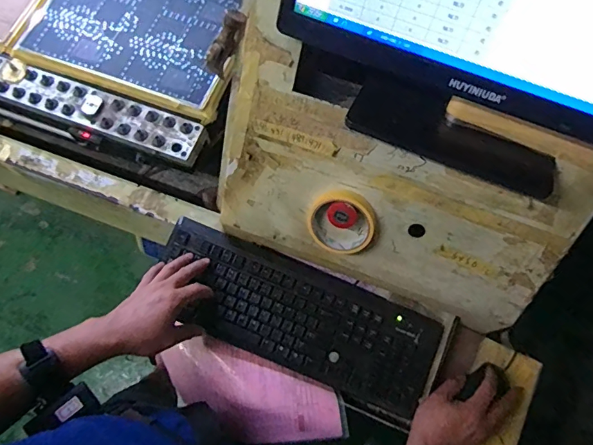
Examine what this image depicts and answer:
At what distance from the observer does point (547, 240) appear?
551 millimetres

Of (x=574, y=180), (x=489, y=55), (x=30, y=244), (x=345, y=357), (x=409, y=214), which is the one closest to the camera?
(x=489, y=55)

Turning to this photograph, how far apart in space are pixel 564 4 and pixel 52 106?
82.1 cm

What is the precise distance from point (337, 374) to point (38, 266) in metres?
1.489

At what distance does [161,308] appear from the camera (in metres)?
0.579

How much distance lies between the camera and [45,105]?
83.9 cm

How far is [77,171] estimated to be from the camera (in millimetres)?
857

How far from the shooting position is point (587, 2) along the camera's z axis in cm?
39.0

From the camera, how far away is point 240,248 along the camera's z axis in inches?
28.36

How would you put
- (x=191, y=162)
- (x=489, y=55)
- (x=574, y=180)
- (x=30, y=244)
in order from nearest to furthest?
(x=489, y=55) → (x=574, y=180) → (x=191, y=162) → (x=30, y=244)

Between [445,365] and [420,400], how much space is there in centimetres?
7.0

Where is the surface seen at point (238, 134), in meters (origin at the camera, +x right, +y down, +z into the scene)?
(-0.078, -0.118, 0.600)

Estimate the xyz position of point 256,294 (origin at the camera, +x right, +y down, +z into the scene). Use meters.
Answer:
(-0.061, 0.112, 0.694)

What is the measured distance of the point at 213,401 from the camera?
0.698 meters

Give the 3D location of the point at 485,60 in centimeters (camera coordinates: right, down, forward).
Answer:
(18.4, -15.7, 43.8)

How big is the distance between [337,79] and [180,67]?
397 millimetres

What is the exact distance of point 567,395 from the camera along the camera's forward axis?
1.605 meters

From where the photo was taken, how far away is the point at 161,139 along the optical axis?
0.809 meters

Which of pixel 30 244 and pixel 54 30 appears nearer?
pixel 54 30

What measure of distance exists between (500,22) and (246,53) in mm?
279

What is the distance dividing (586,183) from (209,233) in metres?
0.512

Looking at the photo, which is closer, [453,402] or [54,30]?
[453,402]

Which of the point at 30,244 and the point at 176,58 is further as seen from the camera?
the point at 30,244
